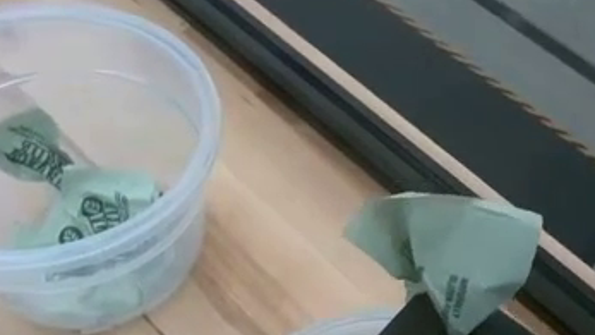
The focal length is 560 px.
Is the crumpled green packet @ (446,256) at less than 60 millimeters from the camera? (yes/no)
No
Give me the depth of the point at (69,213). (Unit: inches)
Around 9.1 inches
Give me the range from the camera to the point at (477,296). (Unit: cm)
Around 8.7 centimeters
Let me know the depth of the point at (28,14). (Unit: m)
Around 0.216 meters
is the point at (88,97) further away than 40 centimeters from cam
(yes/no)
No
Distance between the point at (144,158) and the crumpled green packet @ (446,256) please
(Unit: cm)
Around 18.6 centimeters
